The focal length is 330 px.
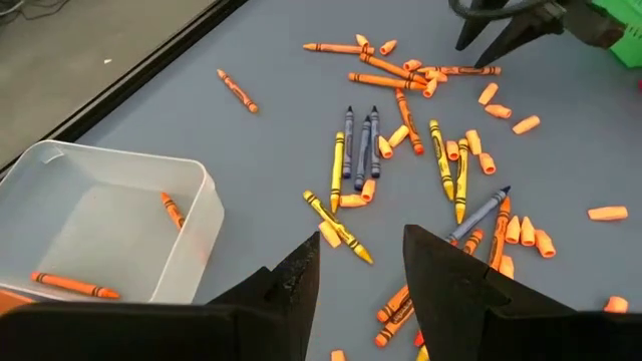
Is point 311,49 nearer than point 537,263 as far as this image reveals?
No

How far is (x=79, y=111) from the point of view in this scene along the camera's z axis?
391mm

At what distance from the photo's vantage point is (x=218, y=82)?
16.30 inches

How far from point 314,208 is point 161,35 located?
2038 millimetres

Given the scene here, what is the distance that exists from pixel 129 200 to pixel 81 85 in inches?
73.59

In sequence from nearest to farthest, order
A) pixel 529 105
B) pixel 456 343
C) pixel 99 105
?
pixel 456 343 < pixel 529 105 < pixel 99 105

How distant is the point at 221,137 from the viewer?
36.9cm

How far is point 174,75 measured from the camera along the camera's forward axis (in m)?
0.428

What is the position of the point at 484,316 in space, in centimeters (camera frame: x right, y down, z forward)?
(3.0, 2.5, 6.1)

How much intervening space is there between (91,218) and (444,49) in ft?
1.467

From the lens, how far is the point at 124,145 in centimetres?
37.6

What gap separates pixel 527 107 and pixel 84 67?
2216mm

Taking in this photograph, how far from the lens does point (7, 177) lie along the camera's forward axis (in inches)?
11.33

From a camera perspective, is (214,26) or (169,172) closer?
(169,172)

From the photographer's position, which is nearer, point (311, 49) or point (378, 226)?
point (378, 226)

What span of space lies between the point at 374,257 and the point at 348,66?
9.54 inches

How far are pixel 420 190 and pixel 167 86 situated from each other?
341mm

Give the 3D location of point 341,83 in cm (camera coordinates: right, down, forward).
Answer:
(2.1, -12.1, 39.2)

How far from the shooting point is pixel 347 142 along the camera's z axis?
13.48 inches

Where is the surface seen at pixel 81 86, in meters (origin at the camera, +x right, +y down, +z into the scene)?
(-1.309, -0.525, 1.737)

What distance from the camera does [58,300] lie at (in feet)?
0.926

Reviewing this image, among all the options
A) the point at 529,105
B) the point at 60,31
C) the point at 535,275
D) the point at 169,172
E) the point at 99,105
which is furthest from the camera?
the point at 60,31

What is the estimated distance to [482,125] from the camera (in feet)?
1.130
